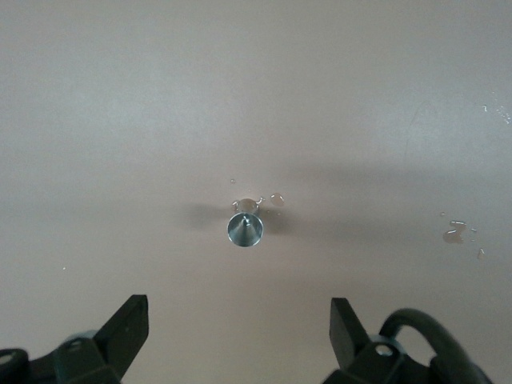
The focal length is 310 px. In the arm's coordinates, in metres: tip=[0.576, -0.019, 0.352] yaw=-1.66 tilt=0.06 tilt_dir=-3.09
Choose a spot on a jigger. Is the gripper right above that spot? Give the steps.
Jigger: pixel (245, 229)
Going straight down, the gripper lands at: (249, 214)
Error right in the image ≈ -0.006 m
Error up in the image ≈ -0.020 m
Image right, in the arm's axes = (cos(yaw), sin(yaw)) = (cos(-1.66), sin(-1.66)) = (-0.089, -0.996)
Image up, in the arm's axes = (-sin(yaw), cos(yaw)) = (0.996, -0.089)
Move = error right × image right + error up × image up = -0.006 × (-0.089, -0.996) + (-0.020) × (0.996, -0.089) = (-0.019, 0.008) m
Target = tip + move = (0.576, -0.019) + (-0.019, 0.008) = (0.557, -0.011) m
Distance to move = √((-0.019)² + 0.008²) = 0.021 m
Lined up (within 0.02 m)? 0.021 ≥ 0.02, so no
